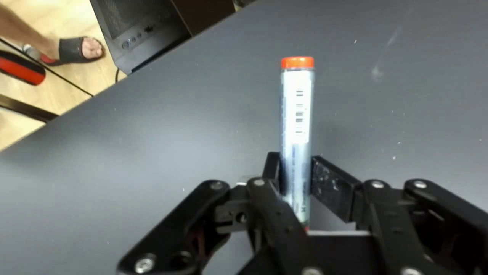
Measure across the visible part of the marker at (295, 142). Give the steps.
Real span ≈ 1.6 cm
Edges: (281, 142), (310, 142)
Span in the image = 310 - 281 = 29 px
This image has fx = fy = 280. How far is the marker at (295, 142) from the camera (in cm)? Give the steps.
Depth = focal length · real span / span in the image = 280 · 1.6 / 29 = 15.4 cm
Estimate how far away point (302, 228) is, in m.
0.09
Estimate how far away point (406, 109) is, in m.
0.23
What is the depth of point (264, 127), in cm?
24.6
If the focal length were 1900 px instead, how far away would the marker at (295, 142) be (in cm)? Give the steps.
Depth = focal length · real span / span in the image = 1900 · 1.6 / 29 = 104.8 cm
